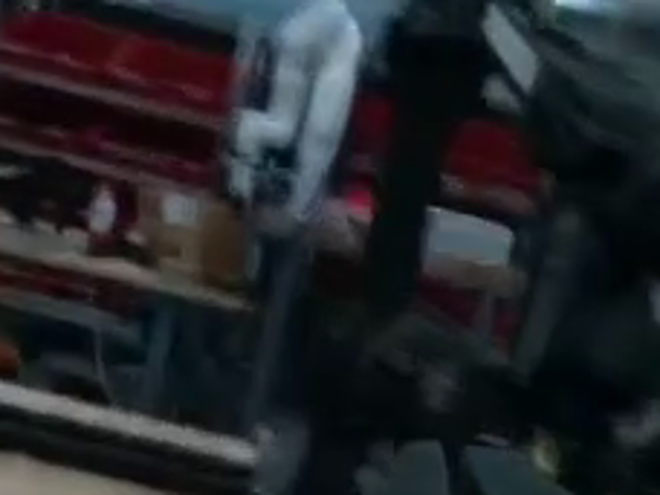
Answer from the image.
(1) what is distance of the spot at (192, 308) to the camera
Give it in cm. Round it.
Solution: Approx. 300 centimeters.
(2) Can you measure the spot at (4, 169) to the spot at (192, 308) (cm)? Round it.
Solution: Approx. 118 centimeters.
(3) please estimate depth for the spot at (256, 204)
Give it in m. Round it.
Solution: Approx. 2.83 meters.
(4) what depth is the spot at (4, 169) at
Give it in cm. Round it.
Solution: Approx. 370 centimeters.
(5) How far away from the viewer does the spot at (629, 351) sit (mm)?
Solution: Approx. 467 millimeters.
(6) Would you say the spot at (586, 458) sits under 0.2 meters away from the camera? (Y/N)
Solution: N.
